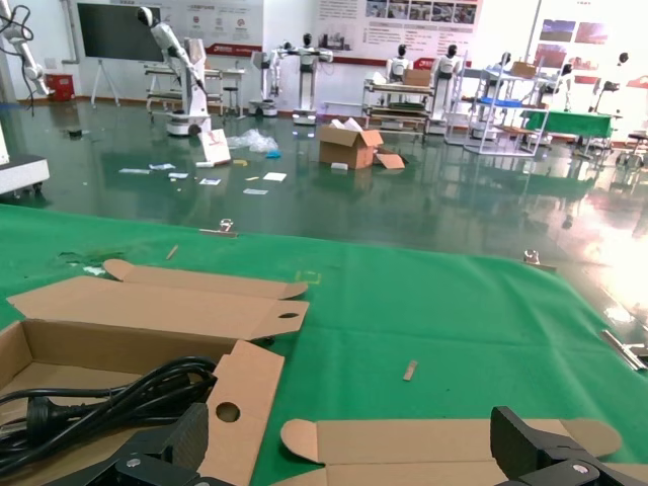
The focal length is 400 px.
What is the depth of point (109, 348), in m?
0.406
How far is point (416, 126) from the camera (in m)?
5.565
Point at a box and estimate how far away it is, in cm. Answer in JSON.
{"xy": [349, 147], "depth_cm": 402.0}
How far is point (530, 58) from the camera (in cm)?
499.8
